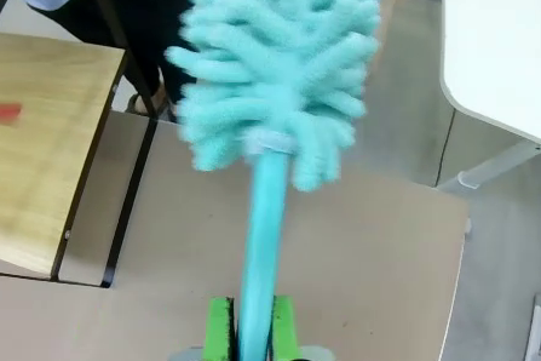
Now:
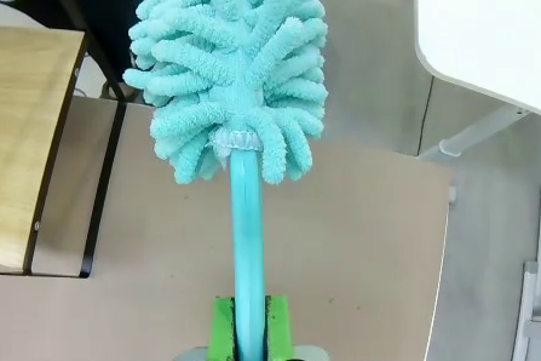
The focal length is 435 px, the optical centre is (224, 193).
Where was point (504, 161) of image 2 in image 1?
[520, 195]
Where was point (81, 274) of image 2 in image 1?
[103, 284]
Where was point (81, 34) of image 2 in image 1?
[121, 51]
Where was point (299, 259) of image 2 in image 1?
[317, 283]
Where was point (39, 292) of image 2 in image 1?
[61, 299]
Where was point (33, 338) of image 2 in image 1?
[50, 343]
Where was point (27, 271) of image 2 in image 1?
[54, 278]
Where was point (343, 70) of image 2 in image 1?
[365, 98]
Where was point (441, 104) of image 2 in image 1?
[460, 139]
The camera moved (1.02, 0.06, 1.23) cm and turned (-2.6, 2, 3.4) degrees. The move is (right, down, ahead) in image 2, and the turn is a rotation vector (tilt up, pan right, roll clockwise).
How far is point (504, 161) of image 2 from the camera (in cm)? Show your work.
Match in image 1: (520, 195)
Lens distortion: too large to triangulate
Estimated depth ~ 135.1 cm
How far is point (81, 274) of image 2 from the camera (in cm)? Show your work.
Match in image 1: (103, 284)
Lens distortion: too large to triangulate
Estimated depth ~ 45.4 cm
